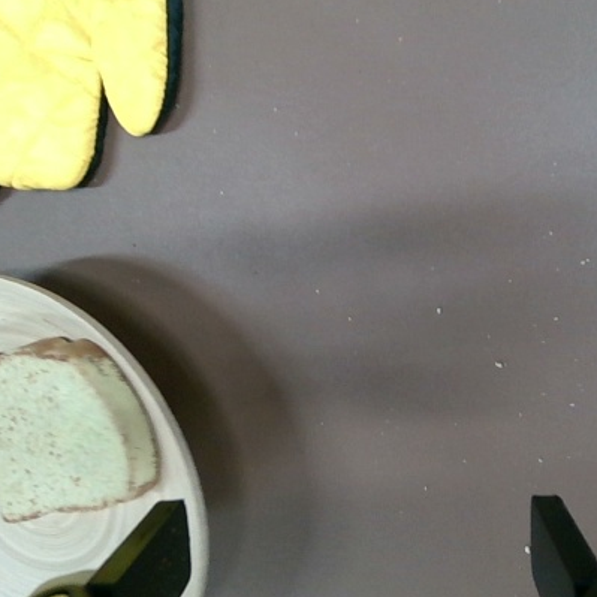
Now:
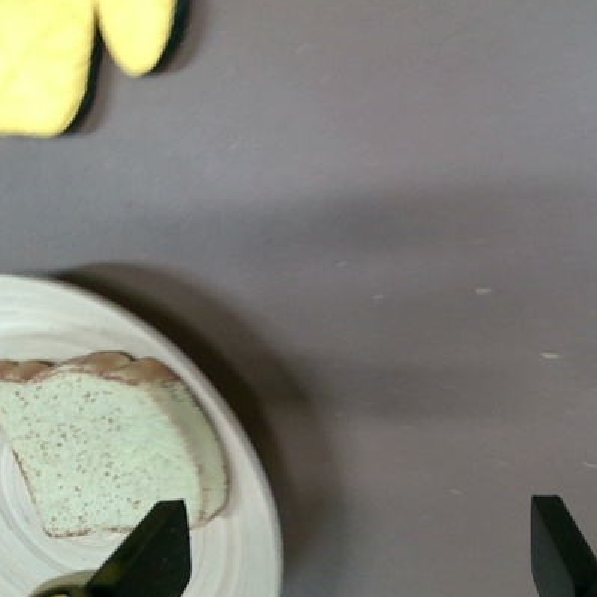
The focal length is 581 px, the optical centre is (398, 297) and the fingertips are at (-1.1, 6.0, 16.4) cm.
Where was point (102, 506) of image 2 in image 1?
[49, 487]
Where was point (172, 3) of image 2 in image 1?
[165, 76]
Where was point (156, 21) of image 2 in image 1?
[152, 91]
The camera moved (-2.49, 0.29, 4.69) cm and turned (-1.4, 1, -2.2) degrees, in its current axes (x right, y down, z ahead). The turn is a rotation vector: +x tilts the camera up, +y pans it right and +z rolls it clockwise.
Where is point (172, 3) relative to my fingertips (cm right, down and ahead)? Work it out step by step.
In image 1: (165, 76)
Lens distortion: small
Without the rotation = (165, 76) rotated by (1.4, -1, 2.2) degrees = (160, 49)
Disparity in y = 49 - 3 = 46 px
Pixels from centre = 49 - 297 = -248 px
Depth = (focal length * move down - pixels from centre * move ahead) / disparity = (581 * 0.29 - (-248) * 4.69) / 46 = (168.49 - (-1163.12)) / 46 = 1331.61 / 46 = 28.9 cm
Right of the camera: about -11.4 cm
Down from the camera: about -14.8 cm
Offset = (right, down, depth) - fingertips = (-11.4, -14.8, 28.9) - (-1.1, 6.0, 16.4) = (-10.3, -20.8, 12.5) cm
Is that point where the fingertips would close? no
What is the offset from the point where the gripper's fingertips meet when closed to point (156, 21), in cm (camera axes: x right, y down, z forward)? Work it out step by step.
In image 1: (152, 91)
Lens distortion: small
Without the rotation = (152, 91) rotated by (1.4, -1, 2.2) degrees = (146, 64)
Disparity in y = 64 - 21 = 43 px
Pixels from centre = 64 - 297 = -233 px
Depth = (focal length * move down - pixels from centre * move ahead) / disparity = (581 * 0.29 - (-233) * 4.69) / 43 = (168.49 - (-1092.77)) / 43 = 1261.26 / 43 = 29.3 cm
Right of the camera: about -12.4 cm
Down from the camera: about -14.1 cm
Offset = (right, down, depth) - fingertips = (-12.4, -14.1, 29.3) - (-1.1, 6.0, 16.4) = (-11.3, -20.1, 12.9) cm
Is that point where the fingertips would close? no
